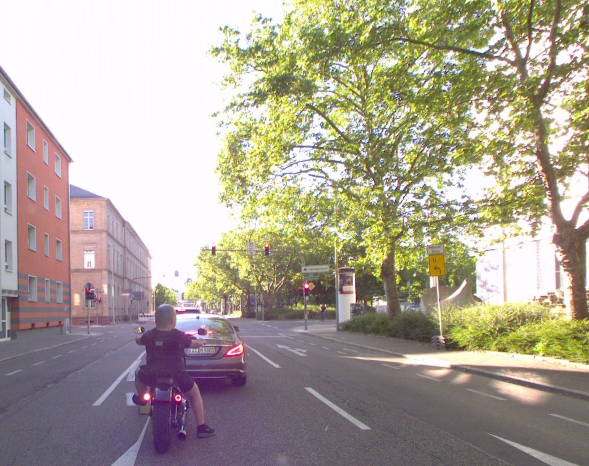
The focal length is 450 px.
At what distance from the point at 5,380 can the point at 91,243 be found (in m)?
39.7

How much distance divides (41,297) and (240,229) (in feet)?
104

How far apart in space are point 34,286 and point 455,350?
20.2m

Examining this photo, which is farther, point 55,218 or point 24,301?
point 55,218

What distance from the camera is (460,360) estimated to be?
13100mm

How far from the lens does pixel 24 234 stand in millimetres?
20635

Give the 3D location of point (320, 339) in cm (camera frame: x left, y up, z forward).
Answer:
(-111, -524, 2279)

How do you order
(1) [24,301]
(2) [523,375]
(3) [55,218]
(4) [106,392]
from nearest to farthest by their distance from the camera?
(4) [106,392]
(2) [523,375]
(1) [24,301]
(3) [55,218]

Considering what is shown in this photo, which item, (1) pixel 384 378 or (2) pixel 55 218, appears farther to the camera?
(2) pixel 55 218

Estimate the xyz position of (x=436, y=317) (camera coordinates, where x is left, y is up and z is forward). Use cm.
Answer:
(-474, -305, 1723)

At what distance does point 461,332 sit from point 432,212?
1088 cm

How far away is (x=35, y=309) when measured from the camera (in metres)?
21.4

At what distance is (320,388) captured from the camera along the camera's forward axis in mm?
8500

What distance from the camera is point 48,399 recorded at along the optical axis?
6.72 meters

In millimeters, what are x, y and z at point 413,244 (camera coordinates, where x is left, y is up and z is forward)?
(-5328, -679, 23842)

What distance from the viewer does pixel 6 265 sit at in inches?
744

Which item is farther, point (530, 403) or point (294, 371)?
point (294, 371)

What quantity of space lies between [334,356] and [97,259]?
3785cm

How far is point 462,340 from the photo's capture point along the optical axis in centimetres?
1526

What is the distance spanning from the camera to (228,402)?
22.9 ft

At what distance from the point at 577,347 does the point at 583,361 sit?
12.3 inches

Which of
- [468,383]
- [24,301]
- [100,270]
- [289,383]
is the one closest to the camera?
[289,383]

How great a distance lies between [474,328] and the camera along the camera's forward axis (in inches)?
599
